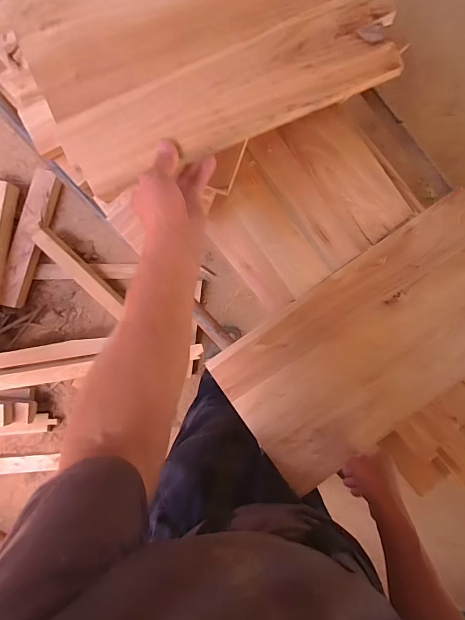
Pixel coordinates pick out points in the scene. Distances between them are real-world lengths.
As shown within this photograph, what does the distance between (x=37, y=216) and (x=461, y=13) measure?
1.538 meters

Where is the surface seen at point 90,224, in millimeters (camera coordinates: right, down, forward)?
(-450, -278, 1285)

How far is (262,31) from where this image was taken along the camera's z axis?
453 millimetres

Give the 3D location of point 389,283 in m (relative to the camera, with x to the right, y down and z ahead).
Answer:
(0.290, -0.049, 0.668)

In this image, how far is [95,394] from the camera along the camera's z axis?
14.03 inches

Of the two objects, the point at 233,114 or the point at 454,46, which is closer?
the point at 233,114

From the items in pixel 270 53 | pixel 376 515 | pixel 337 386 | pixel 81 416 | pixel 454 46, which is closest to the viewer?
pixel 81 416

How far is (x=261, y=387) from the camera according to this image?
2.252 feet

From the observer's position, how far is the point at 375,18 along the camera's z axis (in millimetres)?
447

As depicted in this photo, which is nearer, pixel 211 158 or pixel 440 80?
pixel 211 158

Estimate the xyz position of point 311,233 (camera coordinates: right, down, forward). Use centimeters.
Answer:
(14.9, -14.1, 68.5)

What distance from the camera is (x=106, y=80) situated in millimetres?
481

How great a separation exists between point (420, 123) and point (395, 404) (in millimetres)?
1147

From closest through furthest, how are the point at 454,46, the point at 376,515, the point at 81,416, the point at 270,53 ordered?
the point at 81,416 < the point at 270,53 < the point at 376,515 < the point at 454,46

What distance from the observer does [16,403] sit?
1260 millimetres

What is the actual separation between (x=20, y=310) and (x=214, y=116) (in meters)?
1.074

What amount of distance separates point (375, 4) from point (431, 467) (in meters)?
0.753

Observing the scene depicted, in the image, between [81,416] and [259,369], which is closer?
[81,416]

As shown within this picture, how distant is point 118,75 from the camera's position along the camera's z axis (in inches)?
18.91

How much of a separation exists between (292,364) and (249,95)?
1.427ft

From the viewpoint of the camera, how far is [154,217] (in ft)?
1.375

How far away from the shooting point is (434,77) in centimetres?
126.8

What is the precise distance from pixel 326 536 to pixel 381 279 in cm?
43.1
